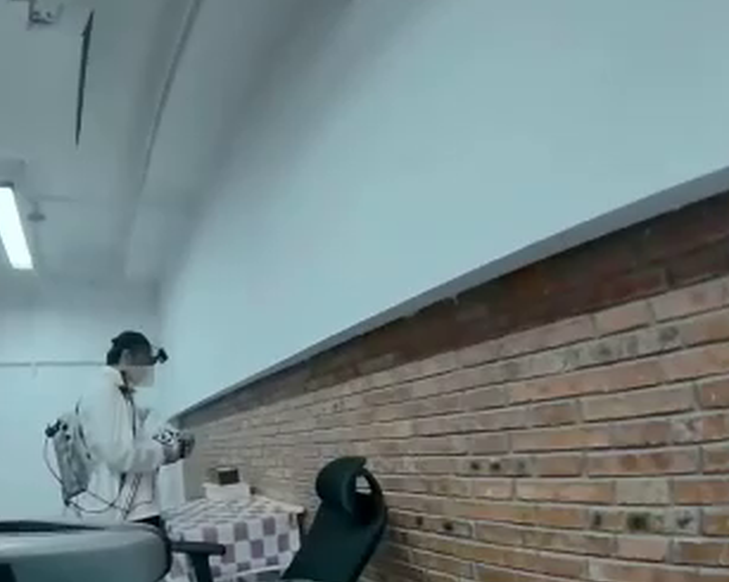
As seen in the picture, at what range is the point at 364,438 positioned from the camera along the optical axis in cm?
121.9

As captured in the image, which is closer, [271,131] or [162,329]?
[271,131]

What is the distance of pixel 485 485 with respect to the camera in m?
0.846

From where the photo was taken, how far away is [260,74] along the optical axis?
2032 millimetres

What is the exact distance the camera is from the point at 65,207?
2.525m

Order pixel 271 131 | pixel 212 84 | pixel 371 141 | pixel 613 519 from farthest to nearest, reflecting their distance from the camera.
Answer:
pixel 212 84
pixel 271 131
pixel 371 141
pixel 613 519

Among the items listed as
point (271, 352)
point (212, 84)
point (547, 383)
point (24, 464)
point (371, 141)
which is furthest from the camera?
point (24, 464)

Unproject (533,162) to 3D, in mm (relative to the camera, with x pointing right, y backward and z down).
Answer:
(359, -782, -284)

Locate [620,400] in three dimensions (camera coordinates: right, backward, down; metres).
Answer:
(0.545, -0.675, 0.189)

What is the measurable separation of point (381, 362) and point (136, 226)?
9.638 ft

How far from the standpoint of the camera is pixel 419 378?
1090 mm

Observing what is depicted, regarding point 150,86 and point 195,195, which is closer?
point 150,86

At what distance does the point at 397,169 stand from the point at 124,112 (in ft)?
6.636

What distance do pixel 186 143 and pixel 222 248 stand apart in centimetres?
87.3

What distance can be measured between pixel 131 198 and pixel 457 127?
2822 millimetres

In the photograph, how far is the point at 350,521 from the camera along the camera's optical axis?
2.848 feet

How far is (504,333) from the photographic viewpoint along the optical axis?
0.912 m

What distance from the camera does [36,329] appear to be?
296.3 centimetres

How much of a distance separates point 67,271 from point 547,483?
469.4 centimetres

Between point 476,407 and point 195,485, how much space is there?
304.6cm

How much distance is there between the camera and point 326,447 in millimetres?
1370

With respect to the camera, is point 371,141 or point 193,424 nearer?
point 371,141

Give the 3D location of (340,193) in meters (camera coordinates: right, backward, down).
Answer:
(-0.077, -1.299, -0.341)
